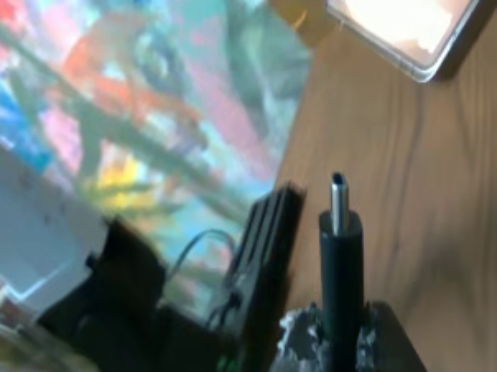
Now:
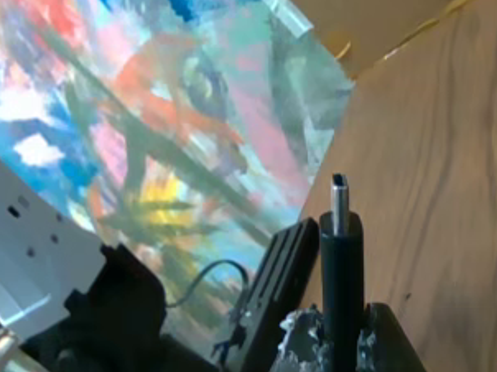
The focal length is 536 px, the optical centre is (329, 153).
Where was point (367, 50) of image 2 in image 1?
[323, 18]
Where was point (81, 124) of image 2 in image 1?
[29, 111]
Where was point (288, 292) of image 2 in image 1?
[276, 254]
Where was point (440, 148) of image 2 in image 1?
[410, 107]
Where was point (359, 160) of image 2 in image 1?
[327, 126]
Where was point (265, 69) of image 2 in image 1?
[221, 43]
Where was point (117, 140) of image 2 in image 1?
[70, 126]
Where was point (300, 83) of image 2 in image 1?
[257, 54]
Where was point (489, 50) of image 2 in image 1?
hidden
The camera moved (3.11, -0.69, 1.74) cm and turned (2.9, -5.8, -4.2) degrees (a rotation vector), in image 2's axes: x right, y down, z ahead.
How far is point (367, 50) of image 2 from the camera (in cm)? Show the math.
Same point in image 1: (323, 18)
Lens distortion: small
With the camera's turn undone = (323, 18) rotated by (-2.9, 5.8, 4.2) degrees = (386, 48)
Shift in x = 386 - 367 = 19 px
Pixels from centre = 386 - 329 = 57 px
Depth = (focal length * move right - pixels from centre * move ahead) / shift = (536 * 3.11 - 57 * 1.74) / 19 = (1666.96 - 99.18) / 19 = 1567.78 / 19 = 82.5 cm
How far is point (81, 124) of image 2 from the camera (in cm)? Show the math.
Same point in image 1: (29, 111)
Lens distortion: small
With the camera's turn undone = (29, 111) rotated by (-2.9, 5.8, 4.2) degrees = (100, 121)
Shift in x = 100 - 81 = 19 px
Pixels from centre = 100 - 329 = -229 px
Depth = (focal length * move right - pixels from centre * move ahead) / shift = (536 * 3.11 - (-229) * 1.74) / 19 = (1666.96 - (-398.46)) / 19 = 2065.42 / 19 = 108.7 cm
